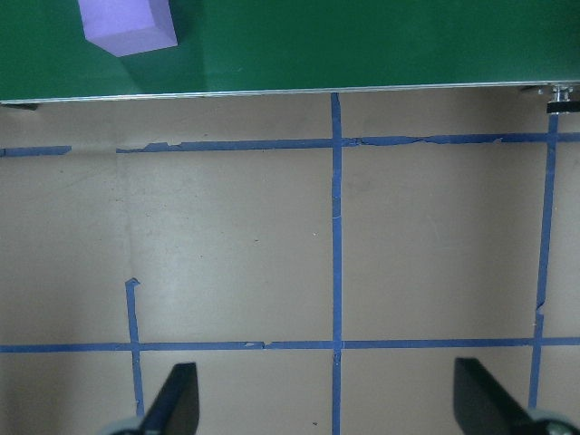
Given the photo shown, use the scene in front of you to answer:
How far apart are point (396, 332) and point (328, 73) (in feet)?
1.014

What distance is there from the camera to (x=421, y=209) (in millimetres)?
482

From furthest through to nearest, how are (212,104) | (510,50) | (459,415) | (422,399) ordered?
(422,399), (212,104), (510,50), (459,415)

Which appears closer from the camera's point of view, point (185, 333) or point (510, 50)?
point (510, 50)

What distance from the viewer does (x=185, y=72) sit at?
1.295 ft

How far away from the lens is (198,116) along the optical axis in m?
0.471

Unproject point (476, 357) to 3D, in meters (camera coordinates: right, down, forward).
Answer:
(0.221, 0.171, 0.508)

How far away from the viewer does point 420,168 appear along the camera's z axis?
475mm

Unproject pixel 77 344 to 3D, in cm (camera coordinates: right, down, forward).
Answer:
(-26.7, 15.8, 51.7)

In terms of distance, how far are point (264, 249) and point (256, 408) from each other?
204 mm

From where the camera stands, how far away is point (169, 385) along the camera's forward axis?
127 millimetres

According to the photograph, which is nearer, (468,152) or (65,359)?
(468,152)

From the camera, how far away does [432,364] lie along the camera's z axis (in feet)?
1.674

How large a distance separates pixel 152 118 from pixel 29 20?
14.2 cm

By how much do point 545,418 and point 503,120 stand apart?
14.54 inches

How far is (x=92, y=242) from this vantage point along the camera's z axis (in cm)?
49.6

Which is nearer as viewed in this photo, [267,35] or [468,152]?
[267,35]

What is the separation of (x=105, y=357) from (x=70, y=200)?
0.648ft

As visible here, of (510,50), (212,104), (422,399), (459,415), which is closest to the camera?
(459,415)

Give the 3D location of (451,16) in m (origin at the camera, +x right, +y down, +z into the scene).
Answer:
(0.145, -0.183, 0.383)

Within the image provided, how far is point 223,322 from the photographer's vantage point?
1.667ft

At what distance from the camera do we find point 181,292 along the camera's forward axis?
50.3cm

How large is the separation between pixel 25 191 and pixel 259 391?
36.8 cm
